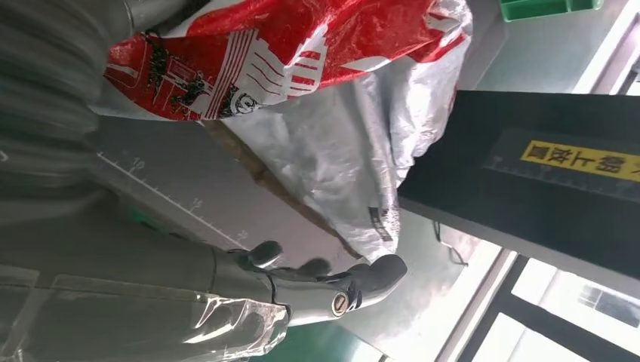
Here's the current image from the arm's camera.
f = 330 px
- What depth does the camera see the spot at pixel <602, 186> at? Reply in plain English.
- It's roughly 0.225 meters from the lens.
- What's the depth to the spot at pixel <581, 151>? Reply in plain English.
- The spot at pixel <581, 151> sits about 0.247 meters away.
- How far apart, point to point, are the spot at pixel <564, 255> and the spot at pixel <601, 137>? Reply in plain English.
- My estimate is 0.102 meters.
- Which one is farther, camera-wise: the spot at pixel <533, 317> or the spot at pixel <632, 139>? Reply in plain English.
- The spot at pixel <533, 317> lies farther out.
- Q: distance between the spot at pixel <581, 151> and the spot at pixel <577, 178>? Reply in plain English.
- Just about 0.026 meters.
